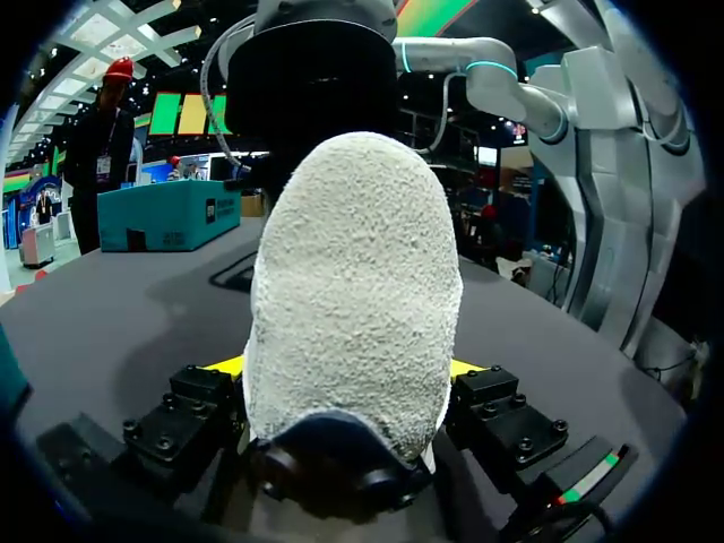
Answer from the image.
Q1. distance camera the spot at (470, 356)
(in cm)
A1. Depth: 17.4 cm.

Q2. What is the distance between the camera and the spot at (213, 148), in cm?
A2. 420.9 cm, roughly.

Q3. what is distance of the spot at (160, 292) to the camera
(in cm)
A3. Close to 22.0 cm.

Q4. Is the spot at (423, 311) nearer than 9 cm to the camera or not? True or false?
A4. True.

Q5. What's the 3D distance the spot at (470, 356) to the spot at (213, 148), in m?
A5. Approximately 5.909 m.

